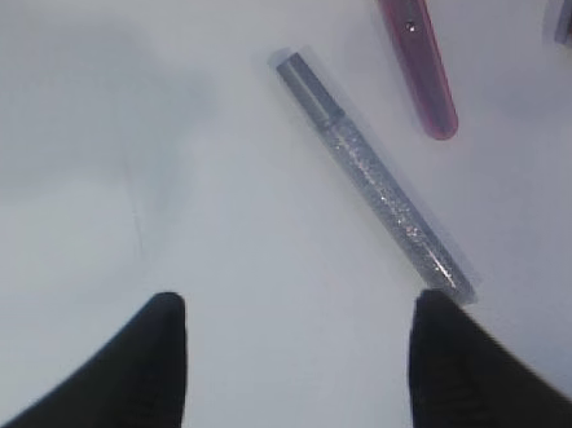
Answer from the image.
Query: From this vantage point, how far off is the point at (325, 198)?
Result: 27.4 cm
Query: How much is the distance from the point at (325, 198) to the point at (452, 100)?
Result: 7.0 cm
Query: Estimate the camera's range to the point at (452, 100).
Result: 27.4 cm
Query: Could you tell me how far apart the point at (202, 180) and the point at (228, 344) really are?
Result: 7.1 cm
Query: What's the distance from my viewpoint to the point at (202, 180)?
Result: 26.7 cm
Query: Could you work out the distance between the point at (493, 122) and the point at (247, 42)?
Result: 11.3 cm
Query: If I'm looking through this camera, how far away is the point at (247, 42)?
Result: 26.1 cm
